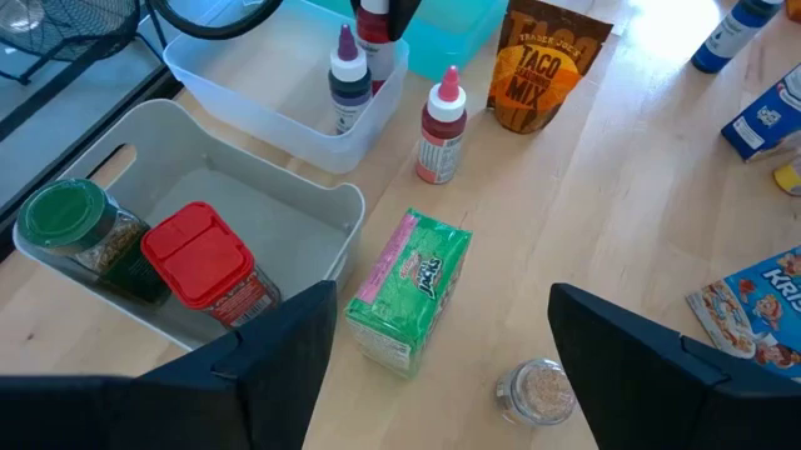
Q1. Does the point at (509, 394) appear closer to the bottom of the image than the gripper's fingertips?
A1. Yes.

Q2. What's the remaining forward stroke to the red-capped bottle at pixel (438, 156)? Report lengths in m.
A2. In the pointing direction, the distance still to close between the jaws and the red-capped bottle at pixel (438, 156) is 0.238 meters.

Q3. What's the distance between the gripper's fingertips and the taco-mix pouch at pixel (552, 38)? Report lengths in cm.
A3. Right now, the taco-mix pouch at pixel (552, 38) is 28.9 centimeters from the gripper tips.

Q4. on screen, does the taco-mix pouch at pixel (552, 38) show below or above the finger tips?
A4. In the 2D image, the taco-mix pouch at pixel (552, 38) is above the finger tips.

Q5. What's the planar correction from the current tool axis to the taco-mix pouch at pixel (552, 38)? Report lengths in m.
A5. In the gripper frame, pointing the fingers straight at the taco-mix pouch at pixel (552, 38) calls for a shift of 0.106 meters right and 0.089 meters up.

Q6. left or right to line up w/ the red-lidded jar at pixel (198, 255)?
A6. The side of the gripper that the red-lidded jar at pixel (198, 255) is on is the left.

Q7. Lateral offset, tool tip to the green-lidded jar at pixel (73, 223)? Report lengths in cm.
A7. The TCP must translate sideways to align with the green-lidded jar at pixel (73, 223), by 19.3 centimeters left.

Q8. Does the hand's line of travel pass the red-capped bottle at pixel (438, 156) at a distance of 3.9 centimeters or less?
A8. Yes

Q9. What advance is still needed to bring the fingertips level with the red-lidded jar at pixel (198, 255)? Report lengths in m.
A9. The fingertips would draw level with the red-lidded jar at pixel (198, 255) after a forward move of 0.126 meters.

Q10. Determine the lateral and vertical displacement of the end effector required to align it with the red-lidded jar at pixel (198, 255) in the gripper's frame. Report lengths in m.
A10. To center the red-lidded jar at pixel (198, 255) on the tool axis, the gripper moves 0.135 meters left and 0.043 meters down.

